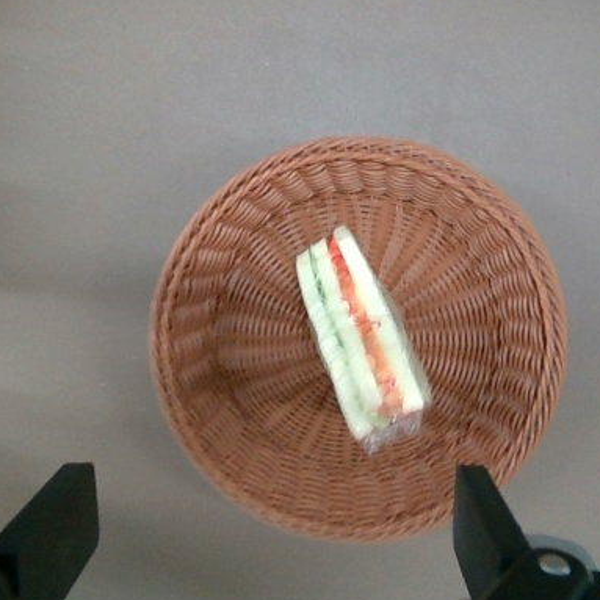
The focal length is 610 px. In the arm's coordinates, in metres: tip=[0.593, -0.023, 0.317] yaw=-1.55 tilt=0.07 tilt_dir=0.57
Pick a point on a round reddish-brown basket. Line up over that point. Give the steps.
Round reddish-brown basket: pixel (458, 256)
Where the gripper would land: (318, 317)
Error right in the image ≈ 0.103 m
Error up in the image ≈ 0.037 m
Image right, in the arm's axes = (cos(yaw), sin(yaw)) = (cos(-1.55), sin(-1.55)) = (0.021, -1.000)
Image up, in the arm's axes = (-sin(yaw), cos(yaw)) = (1.000, 0.021)
Move = error right × image right + error up × image up = 0.103 × (0.021, -1.000) + 0.037 × (1.000, 0.021) = (0.039, -0.102) m
Target = tip + move = (0.593, -0.023) + (0.039, -0.102) = (0.632, -0.125) m
Distance to move = √(0.039² + (-0.102)²) = 0.109 m
Lined up already (within 0.02 m)? 0.109 ≥ 0.02, so no
